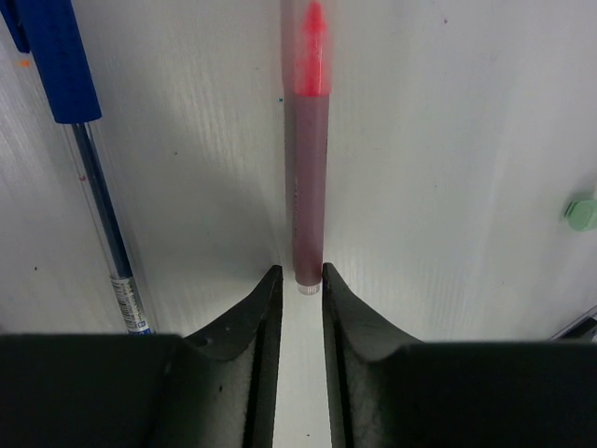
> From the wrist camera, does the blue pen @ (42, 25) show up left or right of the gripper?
Left.
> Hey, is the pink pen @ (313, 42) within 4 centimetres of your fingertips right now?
No.
